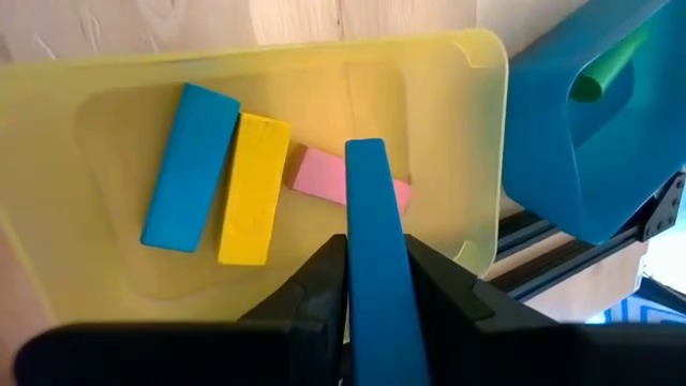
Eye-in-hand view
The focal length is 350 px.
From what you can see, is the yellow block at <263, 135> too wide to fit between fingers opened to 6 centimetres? no
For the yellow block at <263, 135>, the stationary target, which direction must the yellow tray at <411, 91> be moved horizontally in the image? left
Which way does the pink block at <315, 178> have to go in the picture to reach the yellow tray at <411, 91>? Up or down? up
